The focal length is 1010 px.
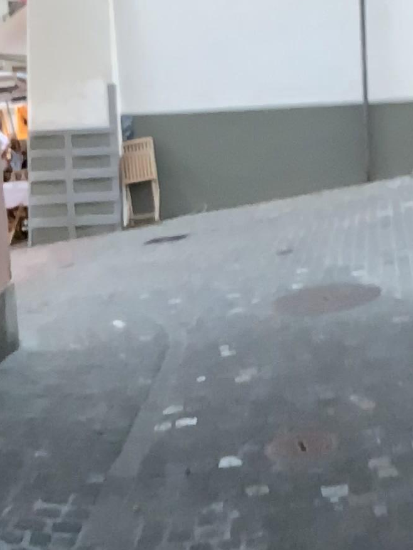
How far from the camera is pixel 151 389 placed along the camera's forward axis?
4929 millimetres

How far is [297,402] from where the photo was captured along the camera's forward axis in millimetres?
4536

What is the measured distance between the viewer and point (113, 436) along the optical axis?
4.37 metres

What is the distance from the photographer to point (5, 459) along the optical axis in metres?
4.11

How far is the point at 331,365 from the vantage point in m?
4.95
